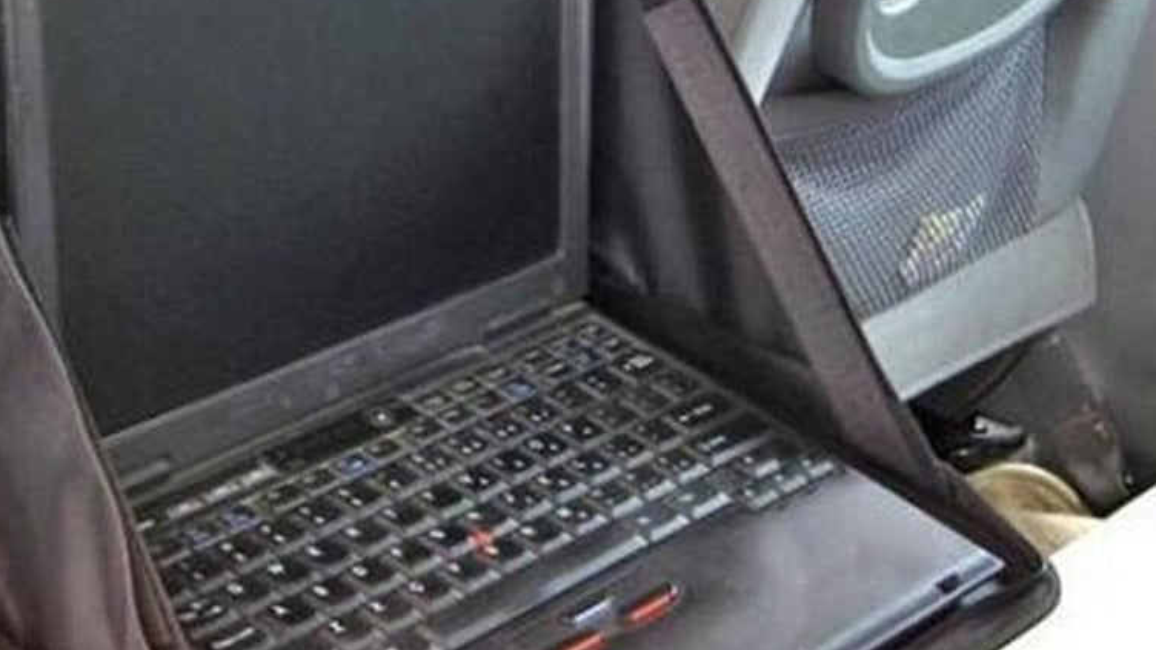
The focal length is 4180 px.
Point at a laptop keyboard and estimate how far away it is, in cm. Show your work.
Location: (454, 510)
Opposite edges: (177, 615), (749, 412)
Span in pixels = sqrt((749 - 177)^2 + (615 - 412)^2) = 607 px
Actual span: about 23.1 cm
Depth = focal length * actual span / span in pixels = 4180 * 23.1 / 607 = 159.1 cm
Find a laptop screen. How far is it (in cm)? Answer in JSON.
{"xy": [292, 83], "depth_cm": 159.7}
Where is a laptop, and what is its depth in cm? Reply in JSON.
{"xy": [411, 323], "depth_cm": 167.9}
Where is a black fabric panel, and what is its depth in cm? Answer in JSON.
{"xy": [34, 481], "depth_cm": 149.4}
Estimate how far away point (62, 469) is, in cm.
148.5
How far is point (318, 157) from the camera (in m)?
1.619
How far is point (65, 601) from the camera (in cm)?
148.6
